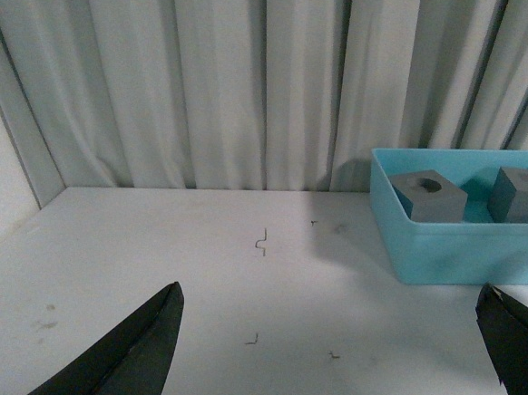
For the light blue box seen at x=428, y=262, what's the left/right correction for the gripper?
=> right 16.6 cm
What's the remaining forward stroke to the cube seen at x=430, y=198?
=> 36.1 cm
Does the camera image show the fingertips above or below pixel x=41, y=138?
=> below
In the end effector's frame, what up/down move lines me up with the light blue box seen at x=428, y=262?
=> down 21.3 cm
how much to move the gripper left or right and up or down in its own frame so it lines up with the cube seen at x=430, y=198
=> right 18.5 cm and down 16.4 cm
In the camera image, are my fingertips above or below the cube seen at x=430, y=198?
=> below
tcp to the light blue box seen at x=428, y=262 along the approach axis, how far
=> 28.3 cm
